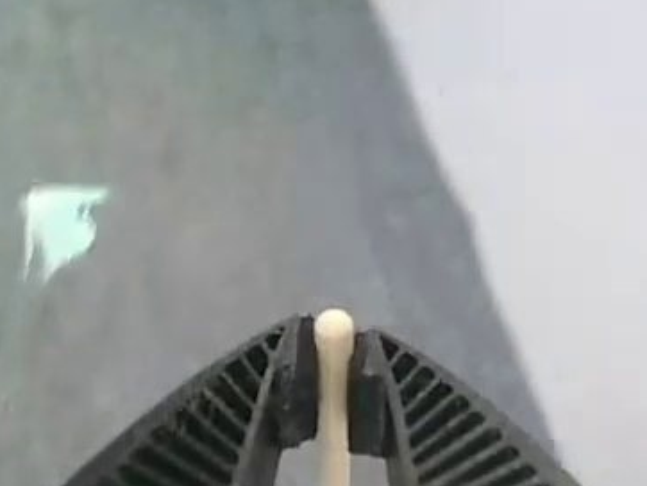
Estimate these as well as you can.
The vector from the pale scrap at x=63, y=227 to pixel x=267, y=167 has a length of 0.120 m.
When pixel x=247, y=195 and the pale scrap at x=63, y=227 are compared by distance to the camera, the closer is the pale scrap at x=63, y=227.
From the viewpoint of this photo, pixel x=487, y=195 is 0.523 m away.
